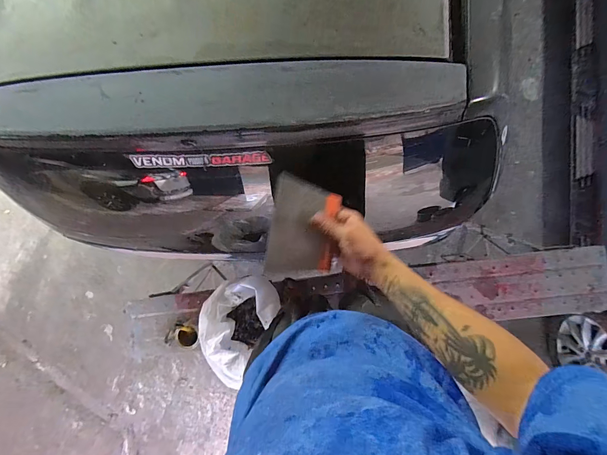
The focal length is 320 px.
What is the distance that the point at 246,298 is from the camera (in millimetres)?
1215

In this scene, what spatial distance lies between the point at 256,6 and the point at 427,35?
31.4cm

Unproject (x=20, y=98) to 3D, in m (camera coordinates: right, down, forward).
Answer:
(-0.534, -0.243, 0.609)

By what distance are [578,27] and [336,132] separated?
7.347ft

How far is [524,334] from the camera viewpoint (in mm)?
2232

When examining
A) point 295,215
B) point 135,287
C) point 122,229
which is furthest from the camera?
point 135,287

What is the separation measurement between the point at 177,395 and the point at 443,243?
2.254 meters

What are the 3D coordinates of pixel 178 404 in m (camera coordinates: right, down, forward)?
(-0.937, 1.327, 2.418)

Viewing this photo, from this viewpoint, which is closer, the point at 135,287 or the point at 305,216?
the point at 305,216

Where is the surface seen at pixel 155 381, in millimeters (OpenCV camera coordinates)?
(-1134, 1174, 2462)

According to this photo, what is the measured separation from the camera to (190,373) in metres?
2.376

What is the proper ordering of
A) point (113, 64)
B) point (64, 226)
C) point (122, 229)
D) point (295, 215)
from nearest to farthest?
point (295, 215)
point (113, 64)
point (64, 226)
point (122, 229)

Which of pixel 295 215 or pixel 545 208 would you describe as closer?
pixel 295 215

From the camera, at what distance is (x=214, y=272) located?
2.110 m

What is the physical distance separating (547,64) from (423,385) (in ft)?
8.538

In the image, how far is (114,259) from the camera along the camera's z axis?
2.405 meters

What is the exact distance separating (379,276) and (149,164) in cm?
53.0

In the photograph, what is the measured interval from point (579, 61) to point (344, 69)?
2130 millimetres

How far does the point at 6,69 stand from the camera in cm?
61.6

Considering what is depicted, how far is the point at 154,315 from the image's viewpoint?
1449 millimetres

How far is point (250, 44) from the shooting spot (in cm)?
60.0

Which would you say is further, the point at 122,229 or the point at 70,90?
the point at 122,229

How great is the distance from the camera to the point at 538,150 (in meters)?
2.151
